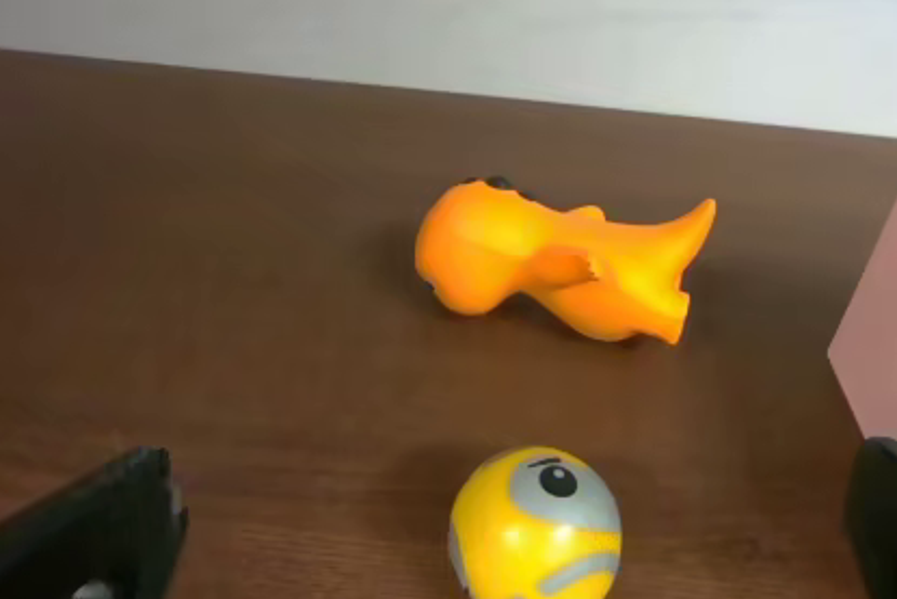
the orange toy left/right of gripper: Right.
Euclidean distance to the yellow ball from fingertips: 13.6 centimeters.
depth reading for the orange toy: 32.1 centimeters.
